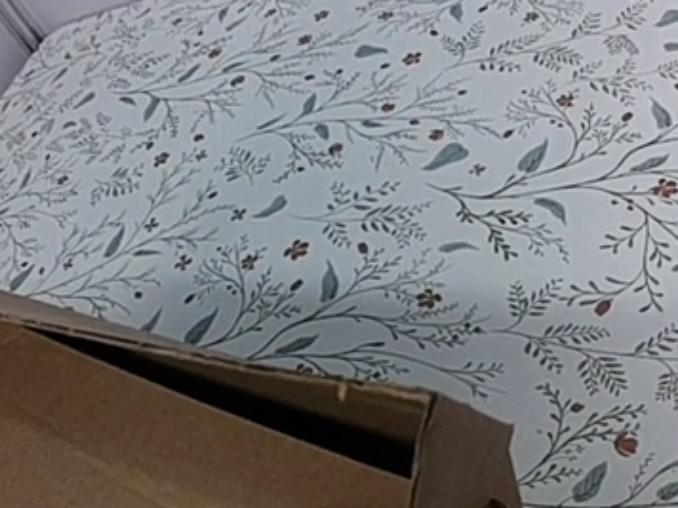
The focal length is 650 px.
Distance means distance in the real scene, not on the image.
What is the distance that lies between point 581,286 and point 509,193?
8.5 cm

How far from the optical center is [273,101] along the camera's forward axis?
0.555 meters

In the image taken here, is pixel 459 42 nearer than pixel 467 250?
No

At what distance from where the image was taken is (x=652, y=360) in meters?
0.308

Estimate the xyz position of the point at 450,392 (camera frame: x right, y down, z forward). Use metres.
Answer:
(0.060, 0.074, 0.339)

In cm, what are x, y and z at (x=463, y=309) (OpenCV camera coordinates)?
(7.1, 3.1, 36.6)

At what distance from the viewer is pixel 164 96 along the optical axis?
2.064 ft

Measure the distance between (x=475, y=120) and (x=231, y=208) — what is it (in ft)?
0.630

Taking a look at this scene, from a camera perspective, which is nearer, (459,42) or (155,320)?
(155,320)

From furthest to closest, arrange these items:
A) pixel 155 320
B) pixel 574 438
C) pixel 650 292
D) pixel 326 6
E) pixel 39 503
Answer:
1. pixel 326 6
2. pixel 155 320
3. pixel 650 292
4. pixel 574 438
5. pixel 39 503

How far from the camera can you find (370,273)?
1.334 ft

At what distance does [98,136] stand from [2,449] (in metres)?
0.509

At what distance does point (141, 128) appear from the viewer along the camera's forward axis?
60.8cm

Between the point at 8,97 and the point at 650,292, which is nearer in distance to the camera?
the point at 650,292

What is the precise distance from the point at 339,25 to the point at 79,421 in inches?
19.66

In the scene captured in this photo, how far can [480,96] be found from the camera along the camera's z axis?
1.531ft

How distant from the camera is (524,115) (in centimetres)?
44.1

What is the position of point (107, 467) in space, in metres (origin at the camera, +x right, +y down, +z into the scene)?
(-0.064, 0.058, 0.164)

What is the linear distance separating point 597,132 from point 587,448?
217mm

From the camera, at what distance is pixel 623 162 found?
0.387m

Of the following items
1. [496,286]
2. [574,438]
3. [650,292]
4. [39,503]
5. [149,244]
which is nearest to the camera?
[39,503]

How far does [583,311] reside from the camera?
33.8 centimetres

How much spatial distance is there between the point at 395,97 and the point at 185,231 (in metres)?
0.193
